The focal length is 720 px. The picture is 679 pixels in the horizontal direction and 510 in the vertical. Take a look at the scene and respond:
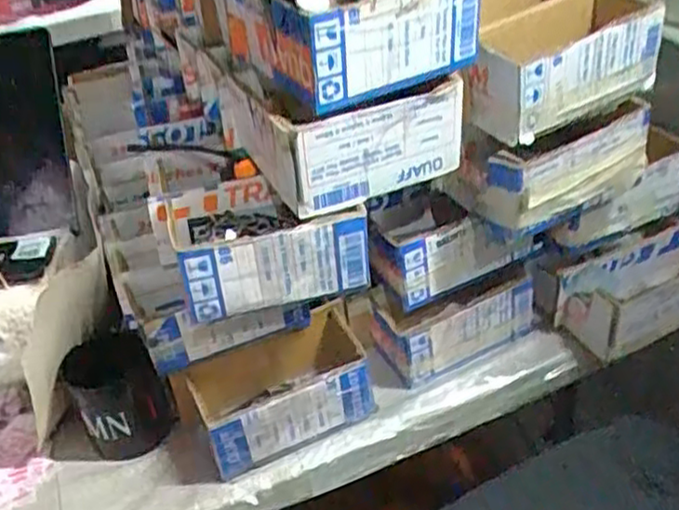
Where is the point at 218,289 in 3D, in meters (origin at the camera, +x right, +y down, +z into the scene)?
(-0.096, 0.028, 0.572)

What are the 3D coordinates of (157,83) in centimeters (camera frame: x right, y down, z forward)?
(-21.5, -20.3, 85.7)

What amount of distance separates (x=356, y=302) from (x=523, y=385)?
0.616 feet

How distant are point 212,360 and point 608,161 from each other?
41.0 centimetres

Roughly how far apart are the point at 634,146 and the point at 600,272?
0.141 m

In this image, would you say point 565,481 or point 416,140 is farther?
point 416,140

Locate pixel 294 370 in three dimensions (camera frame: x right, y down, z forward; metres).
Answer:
(-0.047, 0.121, 0.755)

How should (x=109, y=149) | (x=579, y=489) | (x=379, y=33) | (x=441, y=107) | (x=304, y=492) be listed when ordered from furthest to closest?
(x=109, y=149) > (x=304, y=492) > (x=441, y=107) > (x=379, y=33) > (x=579, y=489)

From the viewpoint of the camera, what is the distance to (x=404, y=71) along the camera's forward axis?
55.2cm

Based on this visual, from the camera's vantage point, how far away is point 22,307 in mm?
723

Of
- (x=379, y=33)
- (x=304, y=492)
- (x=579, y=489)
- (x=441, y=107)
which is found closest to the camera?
(x=579, y=489)

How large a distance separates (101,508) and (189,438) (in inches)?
3.84

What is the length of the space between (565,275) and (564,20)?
243 mm

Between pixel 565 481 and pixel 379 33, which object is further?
pixel 379 33

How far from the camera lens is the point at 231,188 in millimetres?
631

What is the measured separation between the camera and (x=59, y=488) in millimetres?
679

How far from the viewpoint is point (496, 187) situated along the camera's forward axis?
2.016 feet

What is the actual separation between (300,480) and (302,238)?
0.246m

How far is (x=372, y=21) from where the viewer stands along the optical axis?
50.6cm

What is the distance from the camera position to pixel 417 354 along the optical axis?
695mm

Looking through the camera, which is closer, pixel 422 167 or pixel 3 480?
pixel 422 167

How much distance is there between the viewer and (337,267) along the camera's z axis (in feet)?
1.936

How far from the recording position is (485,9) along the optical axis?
1.835ft
